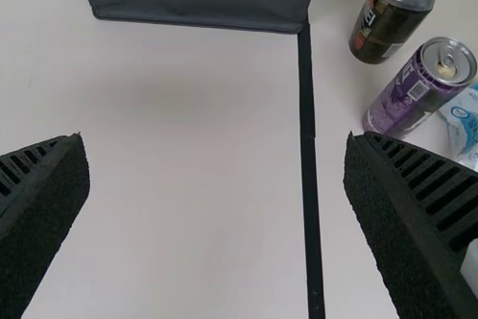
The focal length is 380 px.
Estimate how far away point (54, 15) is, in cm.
52.7
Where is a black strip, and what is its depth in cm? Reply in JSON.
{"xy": [305, 71], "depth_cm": 51.8}
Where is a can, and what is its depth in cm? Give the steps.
Pixel: (442, 66)
Opposite edges: (398, 73), (438, 108)
Span in the image = sqrt((438 - 398)**2 + (108 - 73)**2) = 53 px
Real span ~ 5.2 cm
Depth = focal length * real span / span in the image = 380 * 5.2 / 53 = 37.3 cm
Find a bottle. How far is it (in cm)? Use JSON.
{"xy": [399, 2], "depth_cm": 42.3}
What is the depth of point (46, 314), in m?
0.372
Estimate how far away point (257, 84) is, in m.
0.503
